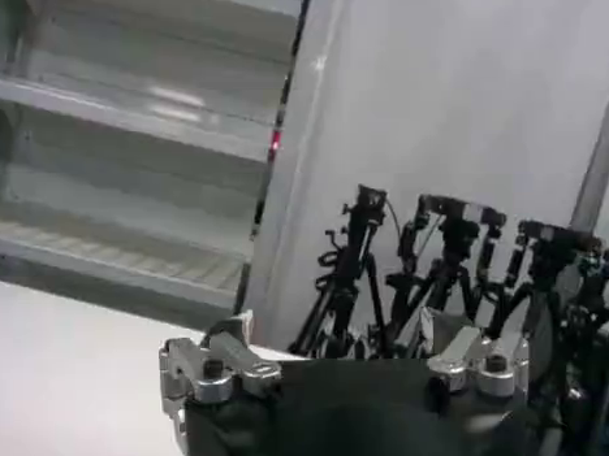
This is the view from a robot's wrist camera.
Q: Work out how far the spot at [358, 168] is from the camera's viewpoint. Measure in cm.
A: 152.7 centimeters.
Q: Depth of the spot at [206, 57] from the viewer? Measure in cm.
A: 139.5 centimeters.
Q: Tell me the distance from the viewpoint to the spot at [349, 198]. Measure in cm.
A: 151.9 centimeters.
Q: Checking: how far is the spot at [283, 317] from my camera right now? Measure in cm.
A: 152.3 centimeters.
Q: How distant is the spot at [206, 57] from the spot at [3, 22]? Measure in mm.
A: 605 millimeters.
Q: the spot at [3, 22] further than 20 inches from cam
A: Yes.
